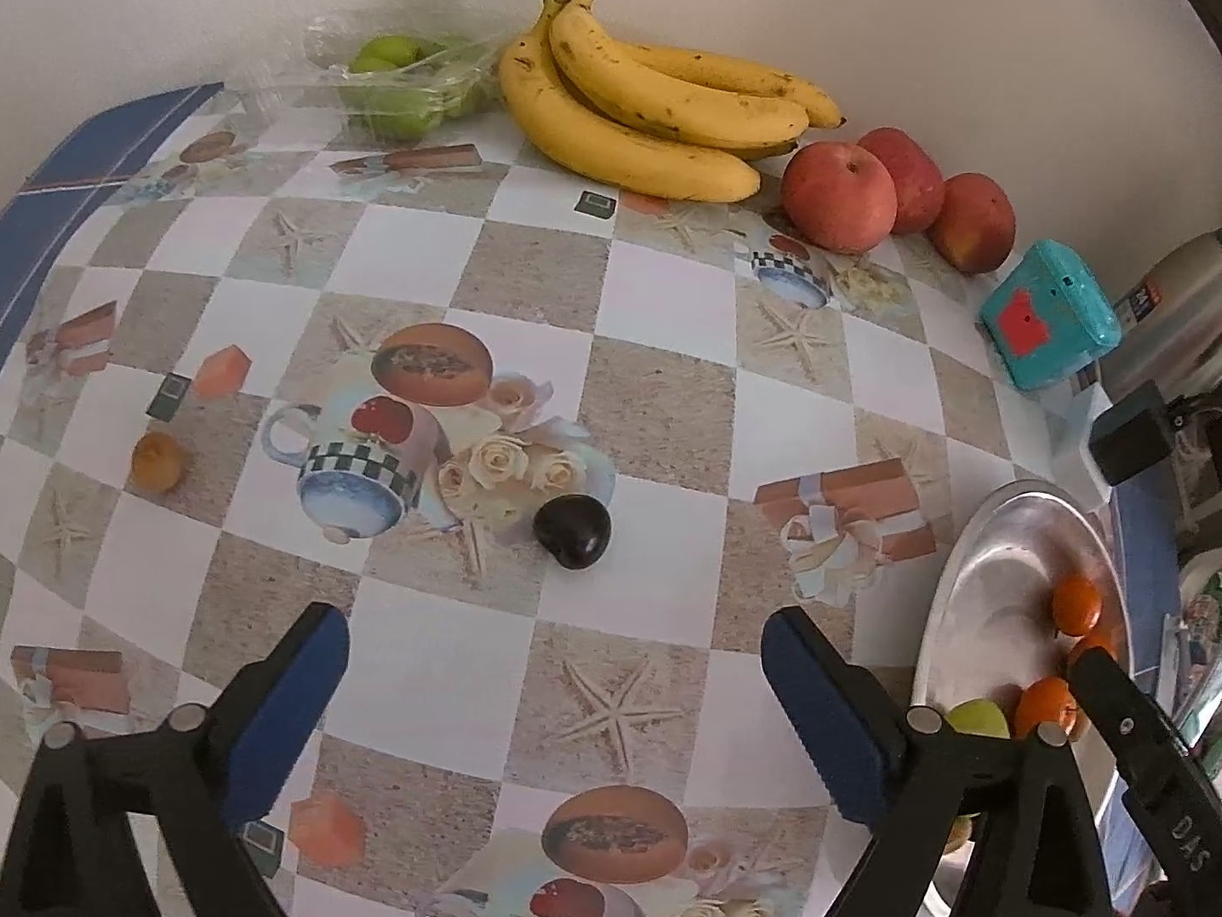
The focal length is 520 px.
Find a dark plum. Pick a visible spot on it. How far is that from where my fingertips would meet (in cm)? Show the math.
Where the fingertips would meet: at (549, 593), depth ≈ 13.1 cm
Dark plum: at (573, 531), depth ≈ 17.7 cm
Forward = object depth - fingertip depth = 17.7 - 13.1 = 4.6 cm
Right of the fingertips ≈ 0.8 cm
Down from the fingertips ≈ -0.9 cm
Total distance = sqrt(forward^2 + right^2 + down^2) = sqrt(4.6^2 + 0.8^2 + (-0.9)^2) = 4.8 cm
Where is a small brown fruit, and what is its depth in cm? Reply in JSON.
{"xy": [157, 461], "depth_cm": 17.3}
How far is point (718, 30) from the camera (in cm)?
27.2
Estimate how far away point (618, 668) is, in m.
0.177
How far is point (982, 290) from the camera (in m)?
0.289
